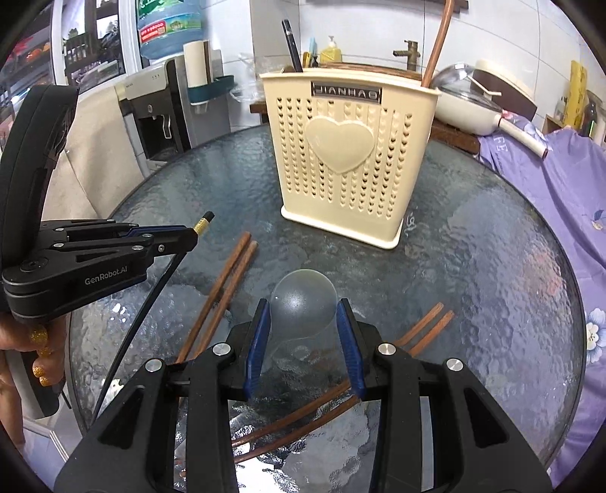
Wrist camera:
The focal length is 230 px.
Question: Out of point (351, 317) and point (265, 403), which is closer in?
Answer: point (351, 317)

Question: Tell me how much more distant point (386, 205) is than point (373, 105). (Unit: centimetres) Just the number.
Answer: 5.7

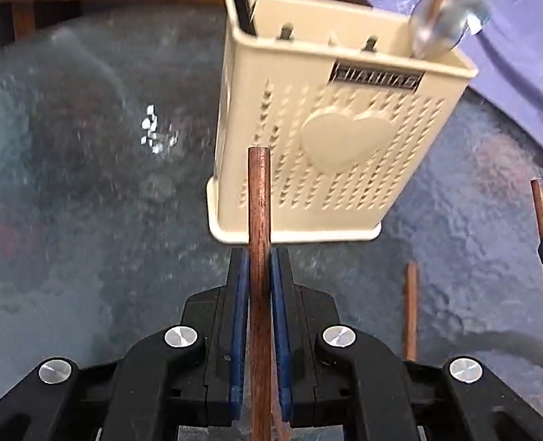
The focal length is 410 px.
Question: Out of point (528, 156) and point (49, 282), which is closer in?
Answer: point (49, 282)

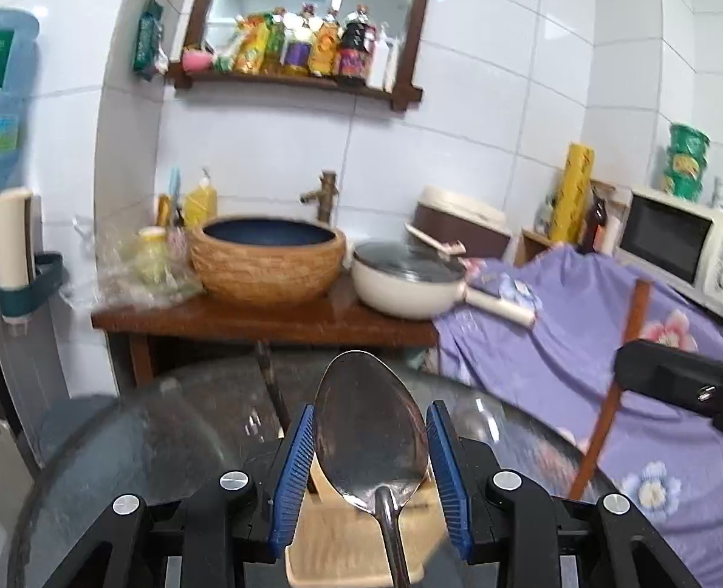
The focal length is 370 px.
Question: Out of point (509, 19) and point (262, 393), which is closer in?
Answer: point (262, 393)

